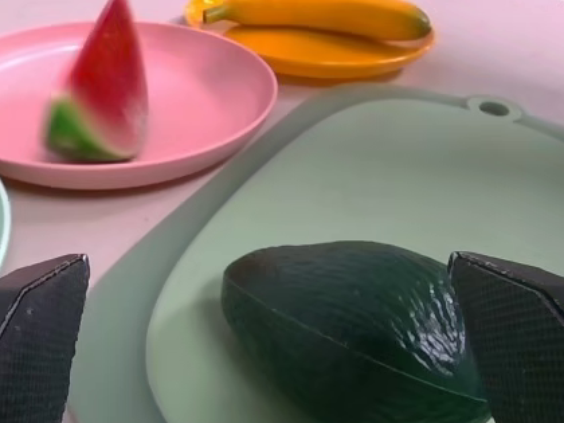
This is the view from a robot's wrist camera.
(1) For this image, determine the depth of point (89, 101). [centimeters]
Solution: 23 centimeters
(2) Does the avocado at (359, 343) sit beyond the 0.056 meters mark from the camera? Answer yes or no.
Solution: yes
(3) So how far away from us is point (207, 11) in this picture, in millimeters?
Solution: 410 millimeters
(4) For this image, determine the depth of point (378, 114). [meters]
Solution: 0.33 meters
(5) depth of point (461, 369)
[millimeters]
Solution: 121 millimeters
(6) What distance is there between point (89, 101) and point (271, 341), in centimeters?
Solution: 15 centimeters
